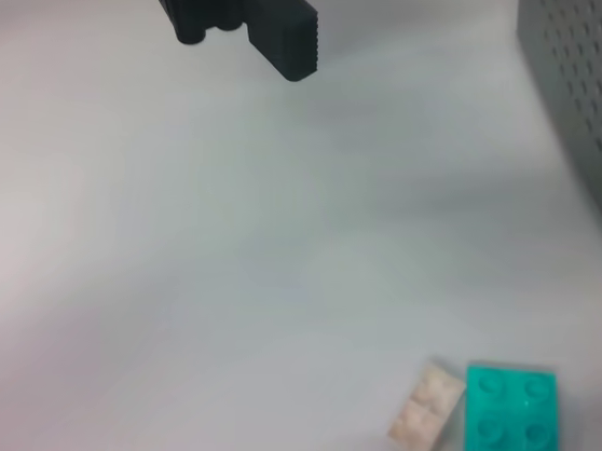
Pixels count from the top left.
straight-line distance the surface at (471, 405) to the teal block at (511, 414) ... 0.5 inches
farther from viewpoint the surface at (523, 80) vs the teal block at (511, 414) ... The surface at (523, 80)
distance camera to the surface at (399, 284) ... 10.8 inches
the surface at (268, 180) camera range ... 12.4 inches
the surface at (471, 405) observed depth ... 9.2 inches
